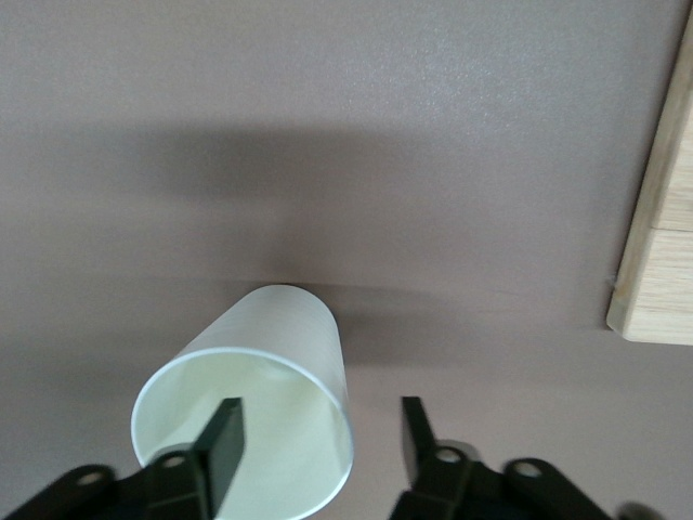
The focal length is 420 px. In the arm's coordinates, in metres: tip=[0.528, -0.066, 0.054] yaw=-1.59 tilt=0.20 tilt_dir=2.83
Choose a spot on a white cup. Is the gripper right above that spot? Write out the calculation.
White cup: pixel (271, 352)
Where the gripper would land: (332, 346)
Gap right in the picture ≈ -0.013 m
Gap up in the picture ≈ 0.039 m
Picture right, in the arm's axes = (cos(yaw), sin(yaw)) = (cos(-1.59), sin(-1.59)) = (-0.019, -1.000)
Picture up, in the arm's axes = (-sin(yaw), cos(yaw)) = (1.000, -0.019)
Move = gap right × picture right + gap up × picture up = -0.013 × (-0.019, -1.000) + 0.039 × (1.000, -0.019) = (0.039, 0.012) m
New position = tip + move = (0.528, -0.066) + (0.039, 0.012) = (0.567, -0.054) m
Length of the move = √(0.039² + 0.012²) = 0.041 m
Lined up (within 0.02 m)? 0.041 ≥ 0.02, so no
